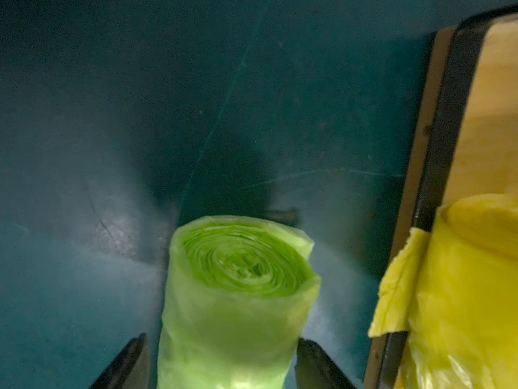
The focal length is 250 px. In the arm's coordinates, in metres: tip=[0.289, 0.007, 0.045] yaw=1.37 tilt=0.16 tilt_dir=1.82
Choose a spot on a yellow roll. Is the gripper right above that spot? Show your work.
Yellow roll: at (495, 370)
Going straight down, the gripper lands at: (224, 354)
Error right in the image: about 0.088 m
Error up in the image: about 0.005 m, after correcting for the viewing angle (in raw pixels, the point is below the landing spot)
Image right, in the arm's axes = (cos(yaw), sin(yaw)) = (cos(1.37), sin(1.37)) = (0.199, 0.980)
Image up, in the arm's axes = (-sin(yaw), cos(yaw)) = (-0.980, 0.199)
Move = error right * image right + error up * image up = 0.088 * (0.199, 0.980) + 0.005 * (-0.980, 0.199) = (0.013, 0.087) m
Goal = tip + move = (0.289, 0.007) + (0.013, 0.087) = (0.302, 0.094) m
Distance to move = sqrt(0.013^2 + 0.087^2) = 0.088 m
Lined up (within 0.02 m)? 0.088 >= 0.02, so no
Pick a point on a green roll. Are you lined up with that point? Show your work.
Green roll: at (244, 284)
Going straight down, the gripper lands at: (224, 354)
Error right in the image: about 0.006 m
Error up in the image: about 0.031 m
Image right, in the arm's axes = (cos(yaw), sin(yaw)) = (cos(1.37), sin(1.37)) = (0.199, 0.980)
Image up, in the arm's axes = (-sin(yaw), cos(yaw)) = (-0.980, 0.199)
Move = error right * image right + error up * image up = 0.006 * (0.199, 0.980) + 0.031 * (-0.980, 0.199) = (-0.029, 0.012) m
Goal = tip + move = (0.289, 0.007) + (-0.029, 0.012) = (0.260, 0.019) m
Distance to move = sqrt((-0.029)^2 + 0.012^2) = 0.031 m
Lined up (within 0.02 m)? 0.031 >= 0.02, so no
